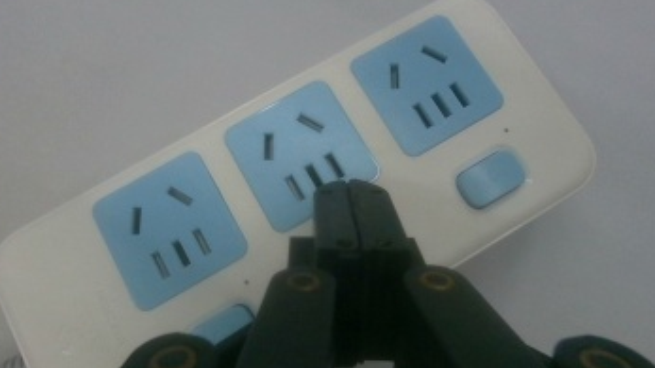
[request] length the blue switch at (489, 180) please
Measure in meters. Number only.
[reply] 0.018
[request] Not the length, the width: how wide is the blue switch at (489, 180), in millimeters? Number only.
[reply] 11
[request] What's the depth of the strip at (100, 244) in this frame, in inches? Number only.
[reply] 4.4
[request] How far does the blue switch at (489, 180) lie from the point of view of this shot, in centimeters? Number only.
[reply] 11.2
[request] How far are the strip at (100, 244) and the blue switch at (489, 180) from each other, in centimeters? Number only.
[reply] 10.8
